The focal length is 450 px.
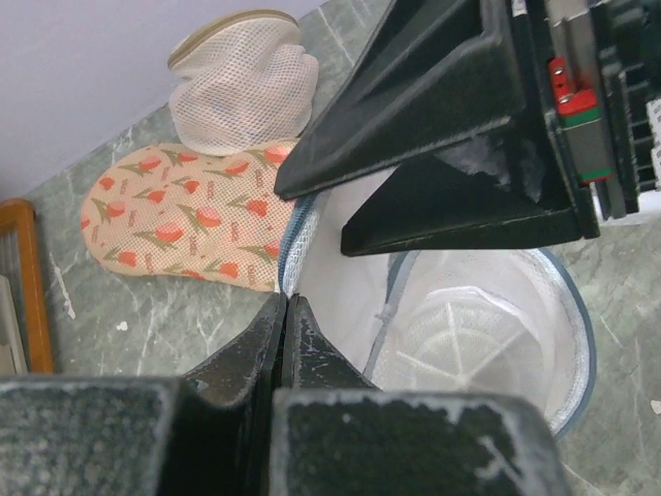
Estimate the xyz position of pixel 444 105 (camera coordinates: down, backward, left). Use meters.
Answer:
(-0.034, -0.108, -0.027)

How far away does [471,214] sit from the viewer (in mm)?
149

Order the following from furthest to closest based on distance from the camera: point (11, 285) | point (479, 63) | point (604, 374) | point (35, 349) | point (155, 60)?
point (155, 60), point (11, 285), point (35, 349), point (604, 374), point (479, 63)

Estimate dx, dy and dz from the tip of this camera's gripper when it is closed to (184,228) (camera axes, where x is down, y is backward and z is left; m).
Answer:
(-0.038, -0.313, 0.141)

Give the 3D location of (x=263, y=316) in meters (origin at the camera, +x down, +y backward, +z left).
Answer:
(0.018, -0.117, 0.018)

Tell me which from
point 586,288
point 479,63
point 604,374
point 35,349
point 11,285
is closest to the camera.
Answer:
point 479,63

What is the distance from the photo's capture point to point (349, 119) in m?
0.134

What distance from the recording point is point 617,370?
1.261 ft

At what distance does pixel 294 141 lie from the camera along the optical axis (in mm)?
483

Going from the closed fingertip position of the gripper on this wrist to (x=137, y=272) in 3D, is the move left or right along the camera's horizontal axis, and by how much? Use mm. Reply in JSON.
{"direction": "left", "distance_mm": 192}

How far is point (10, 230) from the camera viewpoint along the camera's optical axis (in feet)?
1.784

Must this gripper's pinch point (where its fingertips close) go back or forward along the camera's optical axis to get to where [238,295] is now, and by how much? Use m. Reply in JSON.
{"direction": "forward", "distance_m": 0.322}

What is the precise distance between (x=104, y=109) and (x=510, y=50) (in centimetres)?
60.7

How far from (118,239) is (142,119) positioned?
0.762 ft

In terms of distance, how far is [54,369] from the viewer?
46.2cm

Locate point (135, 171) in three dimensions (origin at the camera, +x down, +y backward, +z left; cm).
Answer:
(-9.1, -51.7, 23.1)

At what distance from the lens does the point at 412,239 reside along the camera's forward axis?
15.8 cm

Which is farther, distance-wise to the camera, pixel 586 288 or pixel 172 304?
pixel 172 304

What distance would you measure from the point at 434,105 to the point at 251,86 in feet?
1.324

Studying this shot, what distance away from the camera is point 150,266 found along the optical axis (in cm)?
46.1

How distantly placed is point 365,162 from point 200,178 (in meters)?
0.388

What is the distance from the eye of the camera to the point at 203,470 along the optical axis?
0.139ft

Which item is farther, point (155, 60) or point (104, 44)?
point (155, 60)

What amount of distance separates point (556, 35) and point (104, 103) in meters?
0.604

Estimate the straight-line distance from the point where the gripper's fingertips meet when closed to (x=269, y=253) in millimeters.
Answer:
297

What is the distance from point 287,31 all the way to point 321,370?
501 mm
